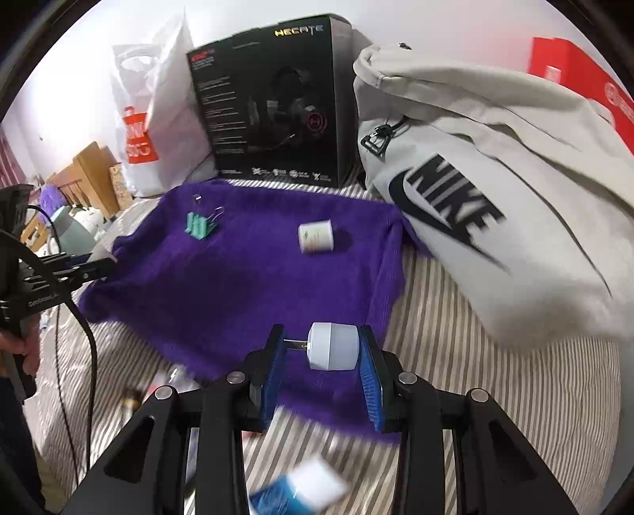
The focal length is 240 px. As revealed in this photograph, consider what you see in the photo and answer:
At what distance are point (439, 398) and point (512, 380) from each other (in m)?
0.172

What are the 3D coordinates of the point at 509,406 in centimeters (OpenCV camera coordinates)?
(16.2, 11.8, 13.9)

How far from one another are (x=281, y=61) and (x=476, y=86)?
0.207 metres

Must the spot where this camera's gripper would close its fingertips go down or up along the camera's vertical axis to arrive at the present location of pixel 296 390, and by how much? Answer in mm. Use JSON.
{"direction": "down", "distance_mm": 55}

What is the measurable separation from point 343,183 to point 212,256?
202mm

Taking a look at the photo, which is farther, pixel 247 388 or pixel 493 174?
pixel 493 174

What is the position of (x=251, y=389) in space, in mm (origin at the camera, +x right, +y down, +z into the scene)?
(-23, 38, 69)

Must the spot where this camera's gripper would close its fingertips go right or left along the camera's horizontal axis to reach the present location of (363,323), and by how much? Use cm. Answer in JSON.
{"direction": "right", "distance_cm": 3.3}

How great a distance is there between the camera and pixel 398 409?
0.064m

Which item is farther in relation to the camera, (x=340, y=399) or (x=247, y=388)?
(x=340, y=399)

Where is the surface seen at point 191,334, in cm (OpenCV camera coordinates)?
(-12.5, 6.2, 20.4)

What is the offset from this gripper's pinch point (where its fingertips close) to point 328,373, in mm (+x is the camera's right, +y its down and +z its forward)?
(4, 44, 47)

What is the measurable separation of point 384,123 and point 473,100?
0.362 ft

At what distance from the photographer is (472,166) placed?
151mm

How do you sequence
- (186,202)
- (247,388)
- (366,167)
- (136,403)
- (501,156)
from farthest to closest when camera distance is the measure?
(186,202) > (366,167) > (136,403) > (501,156) > (247,388)

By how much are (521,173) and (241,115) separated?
1.071 feet

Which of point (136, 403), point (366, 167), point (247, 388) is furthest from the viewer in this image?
point (366, 167)

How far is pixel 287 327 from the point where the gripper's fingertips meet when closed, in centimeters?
8.2

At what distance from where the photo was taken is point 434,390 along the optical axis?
6.7 cm

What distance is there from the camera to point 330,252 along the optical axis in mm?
249

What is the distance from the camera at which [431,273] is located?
23.2 centimetres

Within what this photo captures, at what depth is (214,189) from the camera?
0.977 ft

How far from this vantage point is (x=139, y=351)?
0.646 ft

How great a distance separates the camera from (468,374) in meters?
0.165

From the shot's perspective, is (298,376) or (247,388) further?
(298,376)

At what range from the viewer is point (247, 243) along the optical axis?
268mm

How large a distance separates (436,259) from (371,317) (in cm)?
11.5
